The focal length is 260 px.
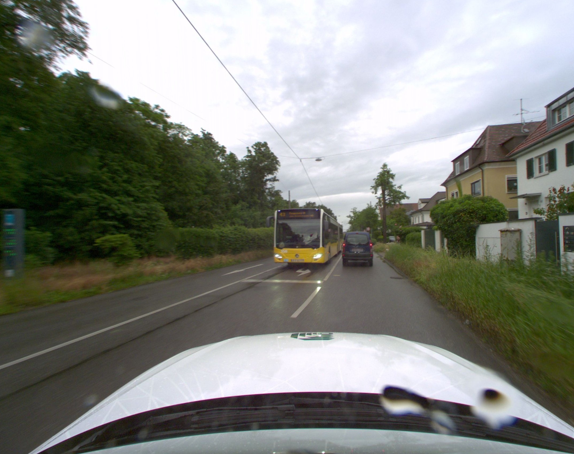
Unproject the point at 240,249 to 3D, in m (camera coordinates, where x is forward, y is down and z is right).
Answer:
(18.72, 1.61, -3.18)

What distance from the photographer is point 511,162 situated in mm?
22139

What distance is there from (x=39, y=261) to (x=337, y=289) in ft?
25.5

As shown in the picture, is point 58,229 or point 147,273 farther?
point 58,229

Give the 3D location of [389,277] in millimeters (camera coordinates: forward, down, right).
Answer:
(8844, 1782, 3656)

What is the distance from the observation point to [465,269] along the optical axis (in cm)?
466

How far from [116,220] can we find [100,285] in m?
8.37

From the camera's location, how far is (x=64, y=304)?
7167mm

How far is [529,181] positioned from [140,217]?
26.1 meters

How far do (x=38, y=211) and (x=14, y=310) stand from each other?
1133cm

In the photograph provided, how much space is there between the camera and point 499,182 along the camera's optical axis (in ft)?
73.3

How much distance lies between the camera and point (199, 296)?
6.82m

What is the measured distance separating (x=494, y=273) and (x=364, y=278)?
17.8 feet

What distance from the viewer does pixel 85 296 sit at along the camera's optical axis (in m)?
7.64

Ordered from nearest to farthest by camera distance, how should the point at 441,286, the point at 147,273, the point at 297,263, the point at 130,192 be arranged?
the point at 441,286, the point at 147,273, the point at 297,263, the point at 130,192

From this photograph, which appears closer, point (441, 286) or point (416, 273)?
point (441, 286)

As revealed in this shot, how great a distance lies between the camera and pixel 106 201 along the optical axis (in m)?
15.6

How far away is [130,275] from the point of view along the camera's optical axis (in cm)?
944

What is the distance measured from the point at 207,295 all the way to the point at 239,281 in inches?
82.7

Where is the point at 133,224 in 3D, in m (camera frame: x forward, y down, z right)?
(16.94, -0.10, -9.41)

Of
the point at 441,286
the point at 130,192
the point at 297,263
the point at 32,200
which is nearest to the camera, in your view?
the point at 441,286

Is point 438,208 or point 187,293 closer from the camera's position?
point 187,293

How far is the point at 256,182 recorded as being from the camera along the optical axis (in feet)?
123
